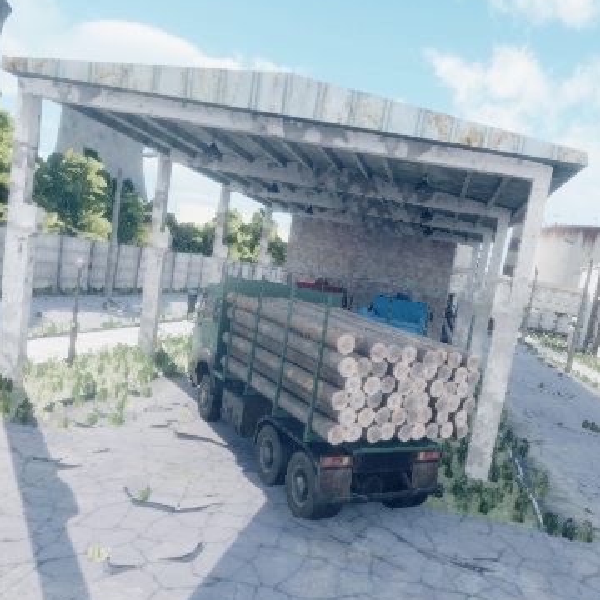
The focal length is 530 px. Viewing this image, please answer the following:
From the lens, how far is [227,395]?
42.1ft

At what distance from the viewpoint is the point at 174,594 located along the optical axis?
7188 mm

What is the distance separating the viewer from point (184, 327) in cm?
3164

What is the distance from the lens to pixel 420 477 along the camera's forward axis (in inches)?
396

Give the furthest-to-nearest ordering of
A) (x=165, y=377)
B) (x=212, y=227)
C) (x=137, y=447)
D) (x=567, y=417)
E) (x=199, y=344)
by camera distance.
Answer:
(x=212, y=227) → (x=567, y=417) → (x=165, y=377) → (x=199, y=344) → (x=137, y=447)

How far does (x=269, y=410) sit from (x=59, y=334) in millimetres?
14809

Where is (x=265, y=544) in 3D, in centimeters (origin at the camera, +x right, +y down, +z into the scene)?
(-54, 405, 868)

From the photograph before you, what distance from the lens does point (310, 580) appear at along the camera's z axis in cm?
771

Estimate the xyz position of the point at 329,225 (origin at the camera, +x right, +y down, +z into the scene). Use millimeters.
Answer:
(2071, -4599, 34695)

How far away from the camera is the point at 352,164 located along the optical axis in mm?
19784

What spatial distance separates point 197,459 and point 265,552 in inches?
161

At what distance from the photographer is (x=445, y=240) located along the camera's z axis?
32115mm

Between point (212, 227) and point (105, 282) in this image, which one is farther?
point (212, 227)

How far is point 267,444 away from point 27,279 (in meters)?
8.54

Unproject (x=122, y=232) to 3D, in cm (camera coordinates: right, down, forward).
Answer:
(-1465, -548, 4998)

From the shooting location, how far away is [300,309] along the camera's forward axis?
12.0 m

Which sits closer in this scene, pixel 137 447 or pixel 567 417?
pixel 137 447

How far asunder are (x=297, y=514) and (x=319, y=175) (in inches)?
554

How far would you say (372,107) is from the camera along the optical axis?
12914mm

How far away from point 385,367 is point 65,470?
648 cm

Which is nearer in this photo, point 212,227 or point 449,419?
point 449,419

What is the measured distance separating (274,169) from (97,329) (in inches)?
455

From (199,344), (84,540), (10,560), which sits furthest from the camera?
(199,344)
